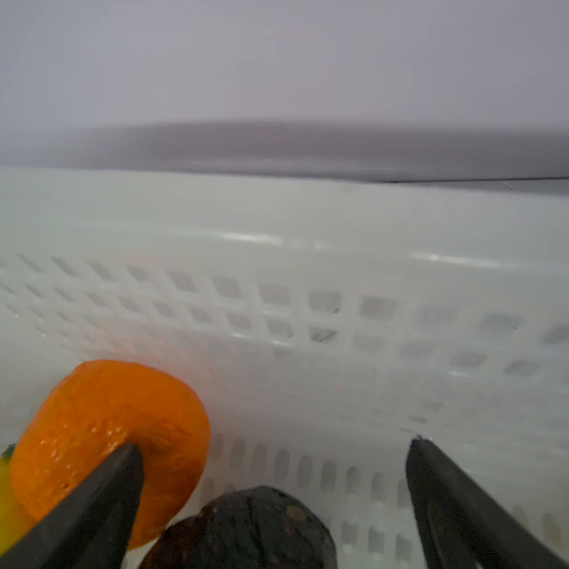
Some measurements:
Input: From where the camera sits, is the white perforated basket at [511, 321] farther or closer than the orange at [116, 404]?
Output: Closer.
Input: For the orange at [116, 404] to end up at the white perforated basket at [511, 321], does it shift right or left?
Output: Right.
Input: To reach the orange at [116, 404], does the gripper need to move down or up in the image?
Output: Up.
